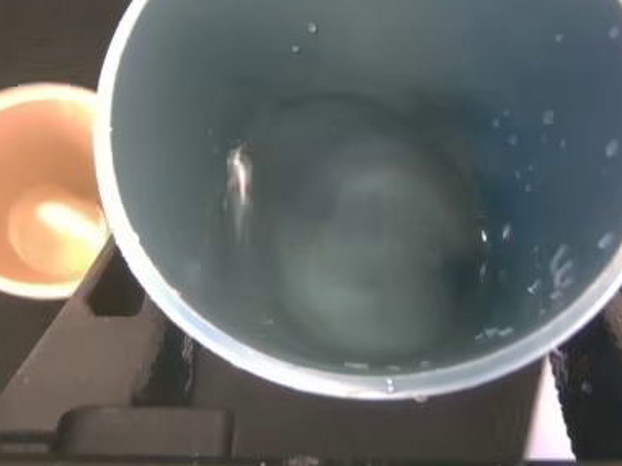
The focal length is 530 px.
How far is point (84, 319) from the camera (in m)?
0.088
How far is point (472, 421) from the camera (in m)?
0.370
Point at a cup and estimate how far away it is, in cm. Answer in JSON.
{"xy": [10, 185], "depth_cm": 25.4}
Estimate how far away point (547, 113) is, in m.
0.109
